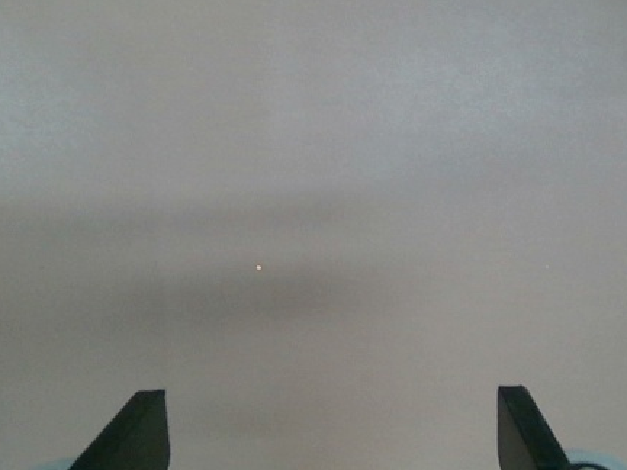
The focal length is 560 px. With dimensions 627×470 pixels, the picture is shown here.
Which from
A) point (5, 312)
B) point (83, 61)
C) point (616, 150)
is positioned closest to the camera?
point (616, 150)

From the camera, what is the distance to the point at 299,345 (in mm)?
631

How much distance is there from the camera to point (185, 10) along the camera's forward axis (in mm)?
581

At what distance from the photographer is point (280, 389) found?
64.2 centimetres

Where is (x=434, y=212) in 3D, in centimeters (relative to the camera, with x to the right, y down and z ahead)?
(12.9, -2.4, 58.6)

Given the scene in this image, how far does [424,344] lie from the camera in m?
0.61

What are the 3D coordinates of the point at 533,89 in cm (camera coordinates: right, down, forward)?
(22.6, -15.0, 55.0)

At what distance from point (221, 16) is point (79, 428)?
0.49 meters

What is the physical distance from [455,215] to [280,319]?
0.22m

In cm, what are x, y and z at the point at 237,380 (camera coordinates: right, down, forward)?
(-8.3, 16.1, 64.7)

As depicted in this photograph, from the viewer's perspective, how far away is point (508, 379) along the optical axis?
609 millimetres

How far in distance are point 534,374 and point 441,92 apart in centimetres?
32.3

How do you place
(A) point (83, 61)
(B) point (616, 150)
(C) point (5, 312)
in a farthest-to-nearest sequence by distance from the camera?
(C) point (5, 312) → (A) point (83, 61) → (B) point (616, 150)

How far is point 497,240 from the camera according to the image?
0.58 metres

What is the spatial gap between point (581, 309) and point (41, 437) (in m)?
0.62

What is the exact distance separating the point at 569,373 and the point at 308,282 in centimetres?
30.2

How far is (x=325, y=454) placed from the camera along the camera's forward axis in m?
0.65

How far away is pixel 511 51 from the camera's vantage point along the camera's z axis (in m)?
0.55

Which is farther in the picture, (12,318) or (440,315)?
(12,318)

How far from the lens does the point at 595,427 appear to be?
0.61m

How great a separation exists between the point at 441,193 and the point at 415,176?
0.109 ft

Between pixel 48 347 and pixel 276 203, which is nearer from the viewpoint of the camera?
pixel 276 203

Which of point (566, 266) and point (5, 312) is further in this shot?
point (5, 312)
